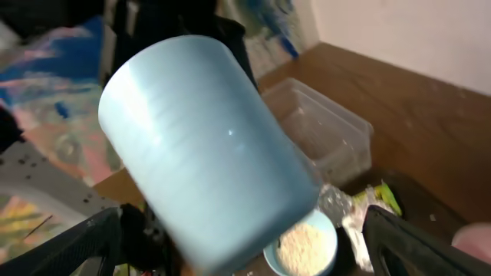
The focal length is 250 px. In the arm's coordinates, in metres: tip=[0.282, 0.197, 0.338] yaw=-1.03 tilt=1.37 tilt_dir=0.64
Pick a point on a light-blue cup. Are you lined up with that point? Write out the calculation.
Light-blue cup: pixel (227, 183)
Where the gripper would land if lowered vertically: (242, 228)
Error right in the picture ≈ 0.003 m
Error up in the picture ≈ 0.005 m
Picture right, in the arm's axes = (cos(yaw), sin(yaw)) = (cos(-1.03), sin(-1.03)) = (0.515, -0.857)
Picture up, in the arm's axes = (-sin(yaw), cos(yaw)) = (0.857, 0.515)
Move = error right × picture right + error up × picture up = 0.003 × (0.515, -0.857) + 0.005 × (0.857, 0.515) = (0.006, 0.000) m
New position = tip + move = (0.282, 0.197) + (0.006, 0.000) = (0.288, 0.197) m
Distance to move = √(0.006² + 0.000²) = 0.006 m
Lined up (within 0.02 m)? 0.006 < 0.02, so yes
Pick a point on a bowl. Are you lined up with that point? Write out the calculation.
Bowl: pixel (316, 218)
Where the gripper would land if lowered vertically: (242, 228)
Error right in the picture ≈ -0.009 m, ignoring height (the point only appears right of the landing spot because of the viewpoint)
Error up in the picture ≈ 0.194 m
Picture right, in the arm's axes = (cos(yaw), sin(yaw)) = (cos(-1.03), sin(-1.03)) = (0.515, -0.857)
Picture up, in the arm's axes = (-sin(yaw), cos(yaw)) = (0.857, 0.515)
Move = error right × picture right + error up × picture up = -0.009 × (0.515, -0.857) + 0.194 × (0.857, 0.515) = (0.162, 0.108) m
New position = tip + move = (0.282, 0.197) + (0.162, 0.108) = (0.444, 0.305) m
Distance to move = √(0.162² + 0.108²) = 0.195 m
Lined up (within 0.02 m)? 0.195 ≥ 0.02, so no
